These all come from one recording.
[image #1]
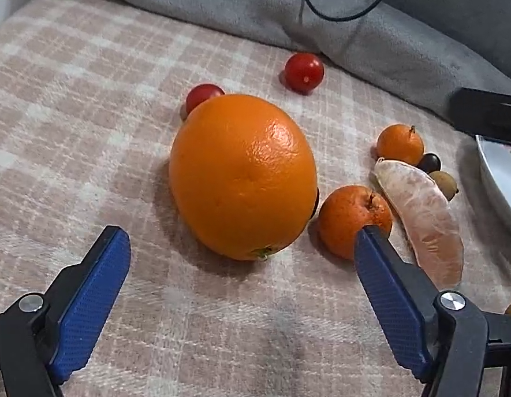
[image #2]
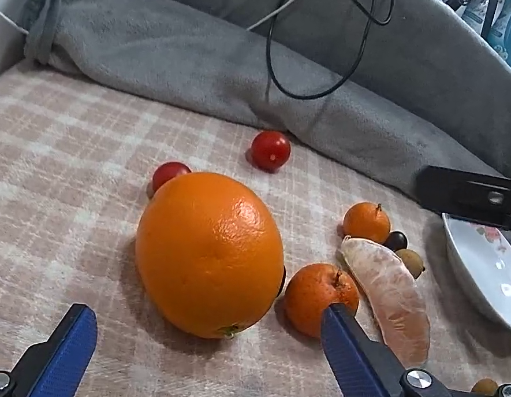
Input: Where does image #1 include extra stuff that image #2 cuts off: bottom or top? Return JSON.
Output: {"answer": "bottom"}
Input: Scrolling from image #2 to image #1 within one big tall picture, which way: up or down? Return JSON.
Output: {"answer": "down"}
